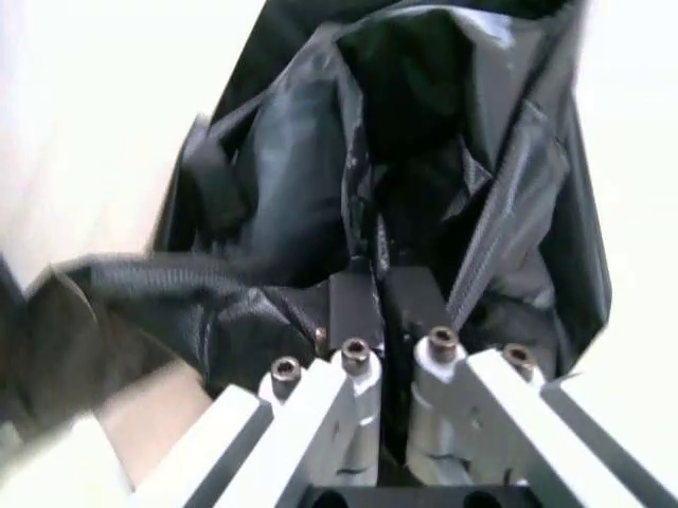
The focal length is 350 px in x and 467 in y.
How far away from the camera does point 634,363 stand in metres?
0.242

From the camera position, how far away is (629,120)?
24.6 cm

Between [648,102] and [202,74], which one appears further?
[202,74]

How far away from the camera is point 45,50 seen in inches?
16.71

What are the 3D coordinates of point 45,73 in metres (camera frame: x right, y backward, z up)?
(-0.363, -0.424, 0.173)

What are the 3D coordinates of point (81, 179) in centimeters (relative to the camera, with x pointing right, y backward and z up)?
(-30.2, -40.3, 7.0)

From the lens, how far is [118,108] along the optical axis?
1.272 feet

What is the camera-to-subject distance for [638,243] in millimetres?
243

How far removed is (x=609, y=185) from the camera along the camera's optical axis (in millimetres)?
249

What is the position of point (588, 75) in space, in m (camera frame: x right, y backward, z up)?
(0.189, -0.254, 0.102)

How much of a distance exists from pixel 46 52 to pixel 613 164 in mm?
608

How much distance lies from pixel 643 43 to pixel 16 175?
2.173 feet

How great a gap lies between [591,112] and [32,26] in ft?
2.029

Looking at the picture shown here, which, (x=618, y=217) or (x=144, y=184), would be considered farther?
(x=144, y=184)

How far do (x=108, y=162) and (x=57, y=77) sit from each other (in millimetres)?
120

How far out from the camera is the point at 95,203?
395 mm

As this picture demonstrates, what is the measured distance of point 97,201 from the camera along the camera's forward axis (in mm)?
394

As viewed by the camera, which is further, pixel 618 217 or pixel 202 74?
pixel 202 74

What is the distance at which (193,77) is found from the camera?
35.8 centimetres

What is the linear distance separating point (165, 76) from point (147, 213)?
11.3cm

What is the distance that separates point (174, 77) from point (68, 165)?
168 mm
